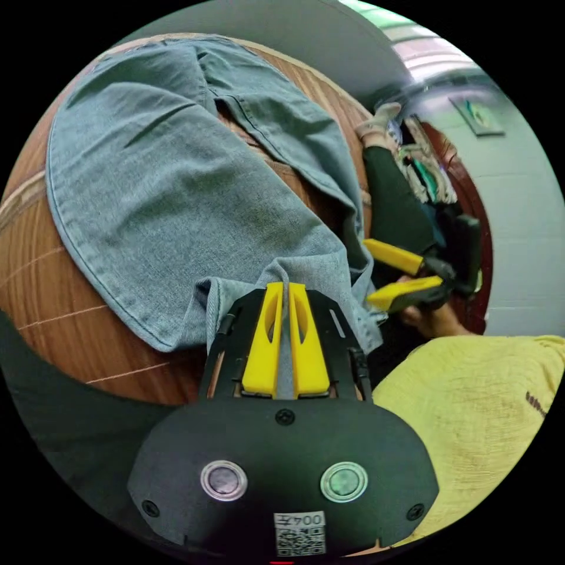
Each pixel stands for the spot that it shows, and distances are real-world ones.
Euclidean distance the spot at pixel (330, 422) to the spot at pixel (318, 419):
4 mm
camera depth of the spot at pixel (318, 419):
45 mm
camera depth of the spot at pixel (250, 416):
46 mm
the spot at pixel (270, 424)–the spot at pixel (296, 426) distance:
9 mm
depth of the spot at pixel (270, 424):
44 mm
